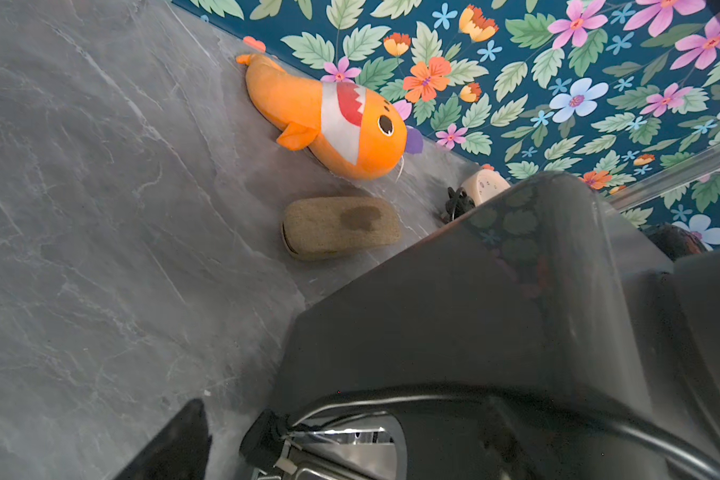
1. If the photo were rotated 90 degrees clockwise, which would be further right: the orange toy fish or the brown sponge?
the orange toy fish
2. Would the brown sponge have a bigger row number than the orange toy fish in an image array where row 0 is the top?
yes
